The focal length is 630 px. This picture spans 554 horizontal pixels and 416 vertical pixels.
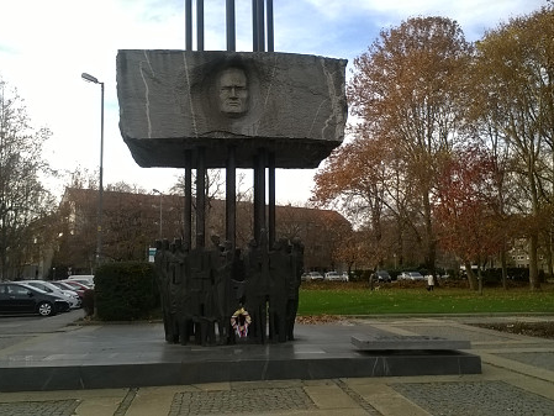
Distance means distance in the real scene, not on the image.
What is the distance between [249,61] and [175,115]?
5.76ft

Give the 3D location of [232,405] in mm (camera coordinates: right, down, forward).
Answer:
(-545, 2421, 7659)

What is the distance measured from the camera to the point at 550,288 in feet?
152

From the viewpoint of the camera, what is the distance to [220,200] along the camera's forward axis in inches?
2404

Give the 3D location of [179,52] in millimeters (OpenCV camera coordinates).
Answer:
(-1834, -2923, 11725)

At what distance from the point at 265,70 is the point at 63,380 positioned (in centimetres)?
662

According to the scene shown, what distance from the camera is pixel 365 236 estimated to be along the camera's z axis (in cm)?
5021

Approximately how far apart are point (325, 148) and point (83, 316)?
1633cm

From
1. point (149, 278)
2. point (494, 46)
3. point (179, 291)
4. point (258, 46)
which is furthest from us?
point (494, 46)

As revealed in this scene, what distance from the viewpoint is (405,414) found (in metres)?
7.09

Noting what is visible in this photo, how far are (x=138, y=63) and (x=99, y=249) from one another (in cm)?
2269

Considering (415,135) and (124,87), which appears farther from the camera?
(415,135)

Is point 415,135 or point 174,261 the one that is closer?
point 174,261

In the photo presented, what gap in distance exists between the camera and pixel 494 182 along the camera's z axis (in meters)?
41.4

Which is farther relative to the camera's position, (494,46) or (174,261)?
(494,46)

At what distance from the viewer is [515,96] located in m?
41.5

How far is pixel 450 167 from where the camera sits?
4047cm

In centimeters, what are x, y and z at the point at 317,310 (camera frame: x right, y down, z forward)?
(167, 421, 2575)

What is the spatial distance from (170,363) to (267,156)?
5.14 m

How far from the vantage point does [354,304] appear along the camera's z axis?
95.2 ft

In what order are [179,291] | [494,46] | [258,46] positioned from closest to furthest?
[179,291]
[258,46]
[494,46]

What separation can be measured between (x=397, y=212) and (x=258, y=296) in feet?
128

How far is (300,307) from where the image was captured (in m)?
27.6
